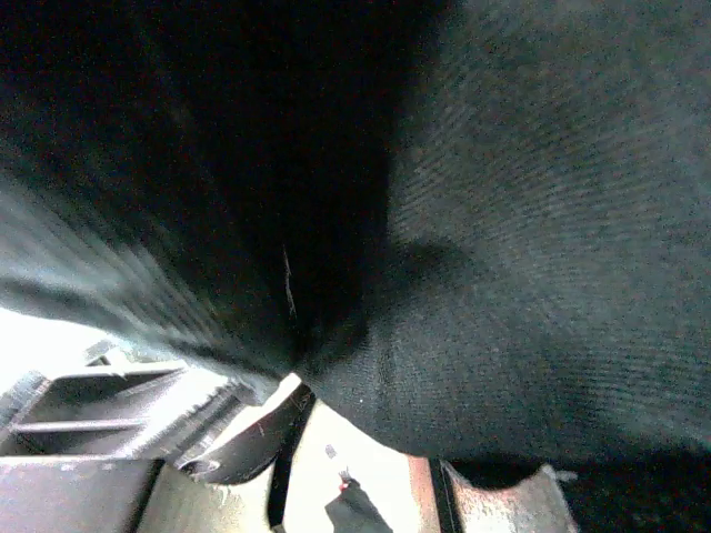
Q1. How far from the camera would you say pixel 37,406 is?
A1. approx. 15.1 centimeters

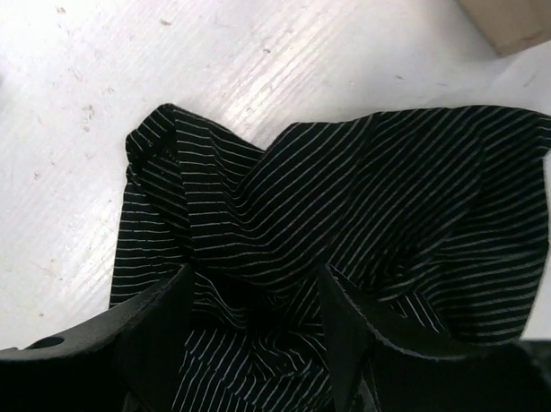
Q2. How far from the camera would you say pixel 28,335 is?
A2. approx. 18.9 centimeters

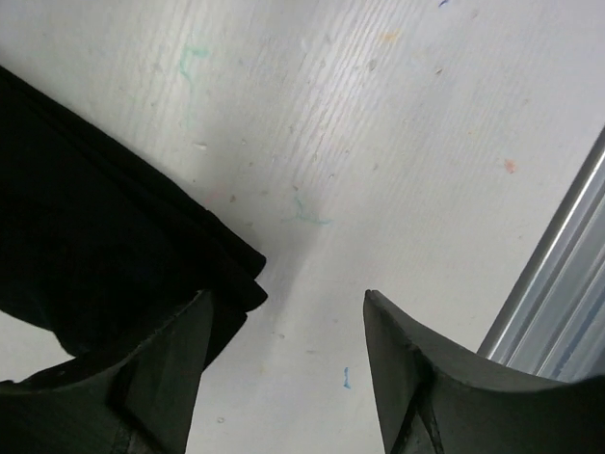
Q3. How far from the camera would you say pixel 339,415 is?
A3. approx. 24.1 centimeters

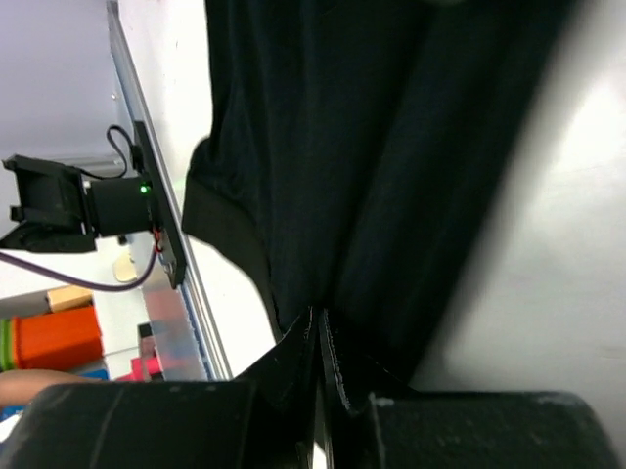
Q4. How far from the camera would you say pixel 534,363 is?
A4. approx. 8.5 centimeters

